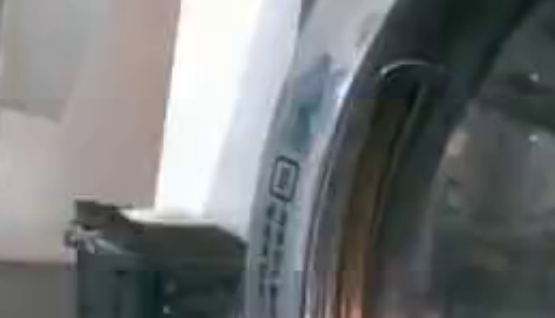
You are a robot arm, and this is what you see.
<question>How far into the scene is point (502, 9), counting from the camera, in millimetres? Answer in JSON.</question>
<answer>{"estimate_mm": 364}</answer>
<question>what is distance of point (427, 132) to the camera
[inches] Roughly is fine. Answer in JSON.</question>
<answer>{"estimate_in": 15}</answer>
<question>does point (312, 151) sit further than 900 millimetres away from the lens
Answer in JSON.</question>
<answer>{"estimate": false}</answer>
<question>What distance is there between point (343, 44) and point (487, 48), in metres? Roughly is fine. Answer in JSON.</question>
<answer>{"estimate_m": 0.07}</answer>
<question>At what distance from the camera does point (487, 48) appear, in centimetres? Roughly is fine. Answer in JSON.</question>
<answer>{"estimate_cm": 37}</answer>
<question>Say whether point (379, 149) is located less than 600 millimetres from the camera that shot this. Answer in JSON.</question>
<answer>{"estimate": true}</answer>
